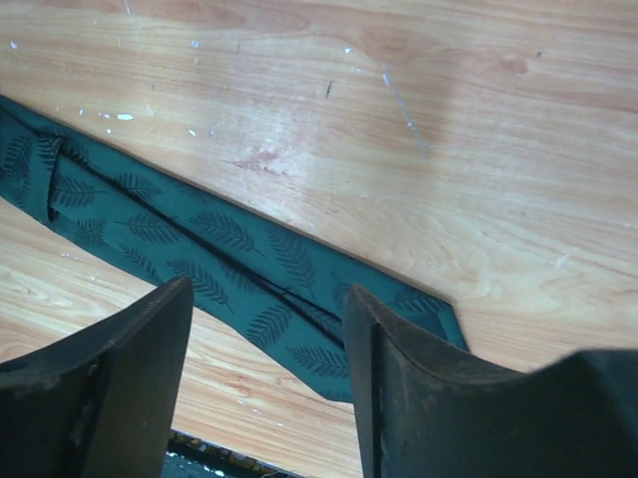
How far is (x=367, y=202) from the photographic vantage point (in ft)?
0.657

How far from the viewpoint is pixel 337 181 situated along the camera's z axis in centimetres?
19.9

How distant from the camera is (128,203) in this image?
217 millimetres

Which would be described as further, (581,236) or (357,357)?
(581,236)

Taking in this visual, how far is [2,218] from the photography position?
0.253 meters

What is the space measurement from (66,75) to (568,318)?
0.884ft

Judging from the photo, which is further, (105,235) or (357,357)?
(105,235)

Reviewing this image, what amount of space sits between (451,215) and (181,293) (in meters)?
0.122

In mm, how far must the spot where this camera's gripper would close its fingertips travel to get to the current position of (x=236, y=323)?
96

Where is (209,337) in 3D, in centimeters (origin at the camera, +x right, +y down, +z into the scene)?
(-6.6, 5.9, 25.3)

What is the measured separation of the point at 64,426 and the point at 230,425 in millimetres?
239

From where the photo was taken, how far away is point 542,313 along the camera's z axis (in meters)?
0.204

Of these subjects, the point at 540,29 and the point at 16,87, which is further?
the point at 16,87

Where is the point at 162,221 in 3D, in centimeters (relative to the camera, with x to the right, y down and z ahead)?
(-8.2, -0.9, 21.8)

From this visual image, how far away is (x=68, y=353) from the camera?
82mm

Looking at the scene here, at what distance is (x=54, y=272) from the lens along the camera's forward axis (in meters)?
0.261

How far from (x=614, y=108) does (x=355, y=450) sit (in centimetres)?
21.9

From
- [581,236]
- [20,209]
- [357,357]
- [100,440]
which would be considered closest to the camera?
[100,440]

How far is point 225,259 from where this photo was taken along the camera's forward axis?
22.3 centimetres

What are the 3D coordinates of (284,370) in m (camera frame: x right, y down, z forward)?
(-0.021, 0.077, 0.250)

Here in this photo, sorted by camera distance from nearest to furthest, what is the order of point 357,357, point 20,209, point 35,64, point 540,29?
point 357,357 → point 540,29 → point 35,64 → point 20,209

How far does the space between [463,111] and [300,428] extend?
0.203 m

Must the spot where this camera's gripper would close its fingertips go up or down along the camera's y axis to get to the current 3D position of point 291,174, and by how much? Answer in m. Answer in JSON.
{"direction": "up", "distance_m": 0.048}

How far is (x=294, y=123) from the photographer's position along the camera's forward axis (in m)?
0.193

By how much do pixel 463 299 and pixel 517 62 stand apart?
104 mm

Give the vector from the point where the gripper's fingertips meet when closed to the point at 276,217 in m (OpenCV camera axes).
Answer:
(-0.002, -0.028, 0.064)

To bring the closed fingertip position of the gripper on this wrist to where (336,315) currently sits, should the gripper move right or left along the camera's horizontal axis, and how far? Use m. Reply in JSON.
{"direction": "right", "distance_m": 0.028}
